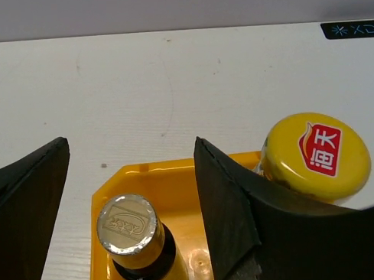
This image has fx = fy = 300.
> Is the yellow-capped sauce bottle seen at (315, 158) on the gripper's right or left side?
right
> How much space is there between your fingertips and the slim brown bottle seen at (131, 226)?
38 mm
